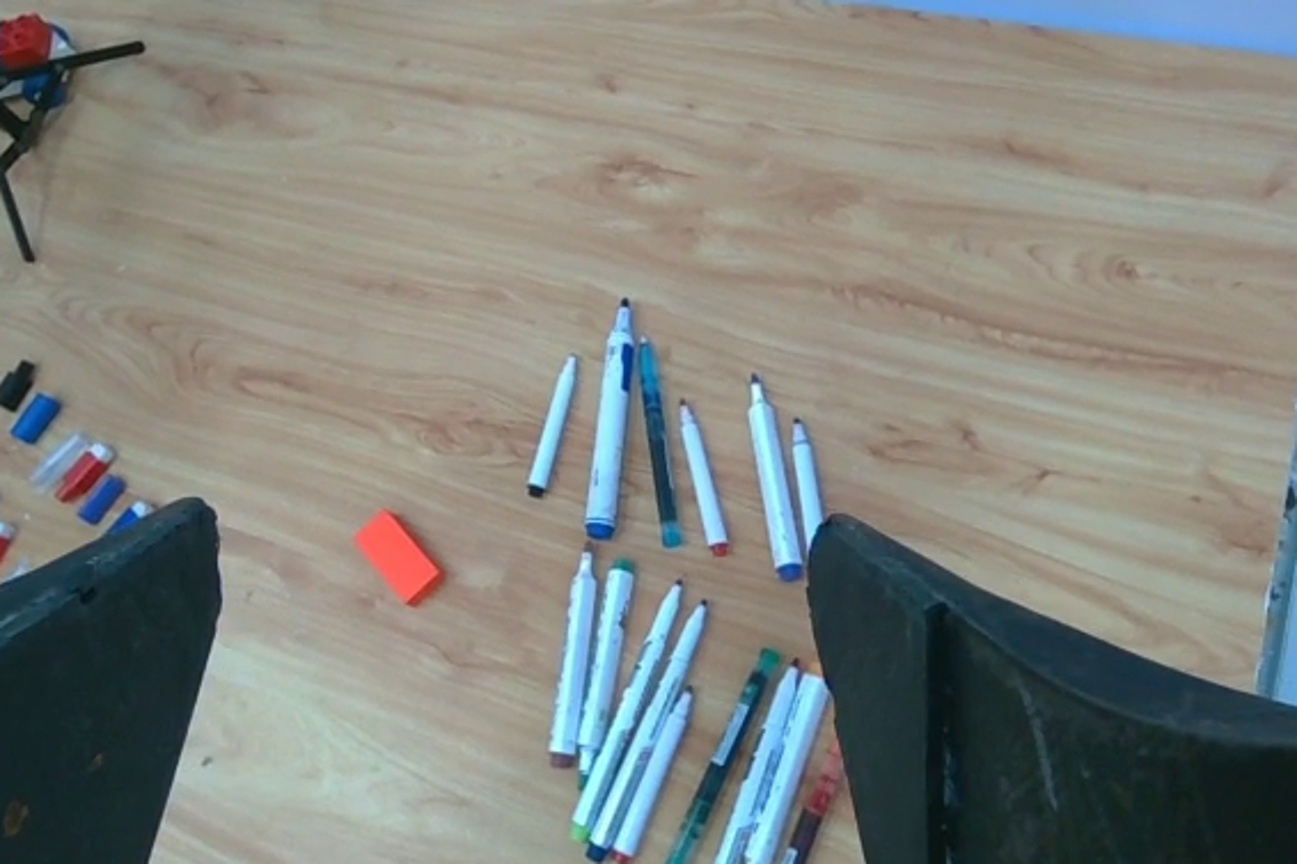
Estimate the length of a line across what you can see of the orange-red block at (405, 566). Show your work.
True span: about 5.0 cm
Edges: (369, 523), (427, 591)
Apparent span = sqrt((427 - 369)^2 + (591 - 523)^2) = 89 px
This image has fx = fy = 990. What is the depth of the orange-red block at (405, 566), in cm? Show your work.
Distance = focal length * true span / apparent span = 990 * 5.0 / 89 = 55.6 cm
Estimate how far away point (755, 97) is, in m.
0.600
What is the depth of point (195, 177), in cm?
67.7
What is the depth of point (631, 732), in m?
0.470
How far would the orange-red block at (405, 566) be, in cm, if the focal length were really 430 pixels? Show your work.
Distance = focal length * true span / apparent span = 430 * 5.0 / 89 = 24.2 cm
